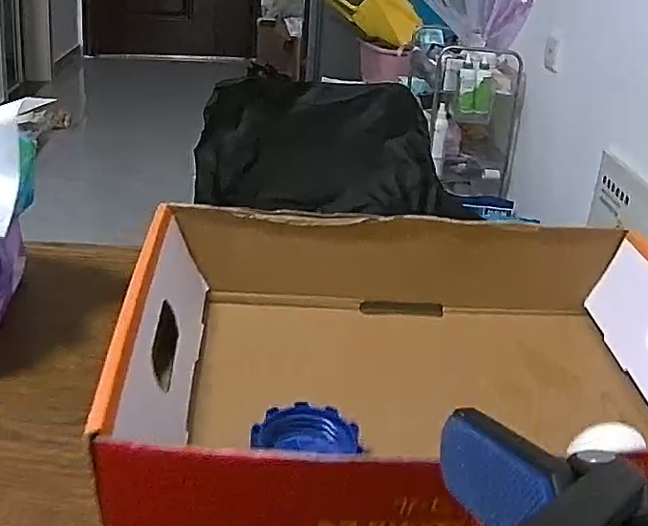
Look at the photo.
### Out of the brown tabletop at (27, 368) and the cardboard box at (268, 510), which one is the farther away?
brown tabletop

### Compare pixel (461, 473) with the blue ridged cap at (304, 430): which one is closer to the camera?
pixel (461, 473)

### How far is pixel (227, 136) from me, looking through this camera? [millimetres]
1442

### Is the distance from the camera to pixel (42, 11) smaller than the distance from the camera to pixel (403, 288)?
No

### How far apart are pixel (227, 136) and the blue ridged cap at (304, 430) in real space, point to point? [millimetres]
1165

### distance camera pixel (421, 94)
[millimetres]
2123

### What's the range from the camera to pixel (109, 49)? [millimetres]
4470

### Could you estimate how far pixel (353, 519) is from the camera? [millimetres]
276

